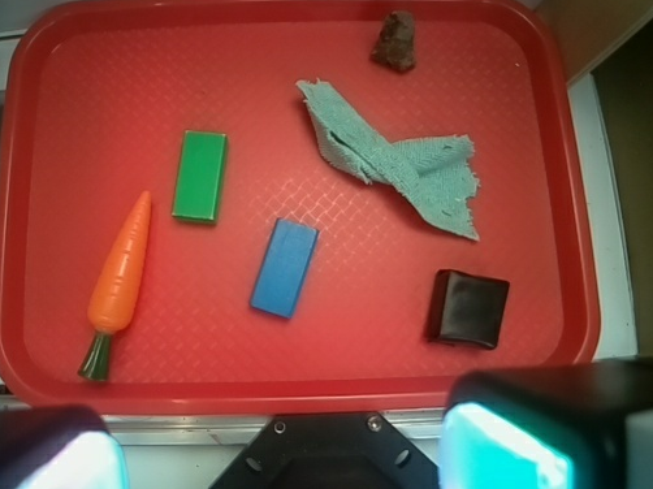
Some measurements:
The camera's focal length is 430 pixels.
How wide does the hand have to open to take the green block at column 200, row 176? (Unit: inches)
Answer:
1.2 in
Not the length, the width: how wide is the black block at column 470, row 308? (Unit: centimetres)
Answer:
4.6 cm
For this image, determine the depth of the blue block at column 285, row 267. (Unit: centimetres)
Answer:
28.3 cm
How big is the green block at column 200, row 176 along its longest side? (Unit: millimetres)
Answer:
62 mm
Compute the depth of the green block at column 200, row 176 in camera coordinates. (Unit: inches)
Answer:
11.4 in
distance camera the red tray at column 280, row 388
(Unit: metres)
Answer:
0.283 m
